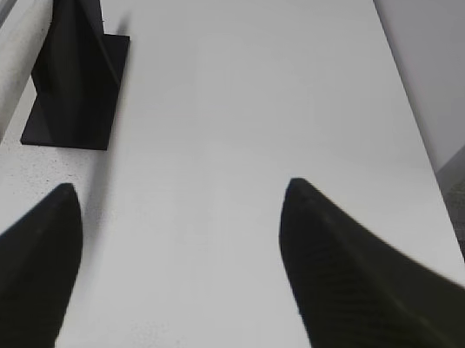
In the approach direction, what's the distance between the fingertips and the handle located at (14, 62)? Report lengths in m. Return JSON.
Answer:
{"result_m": 0.147}
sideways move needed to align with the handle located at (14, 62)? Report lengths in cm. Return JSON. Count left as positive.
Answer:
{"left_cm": 9.7}
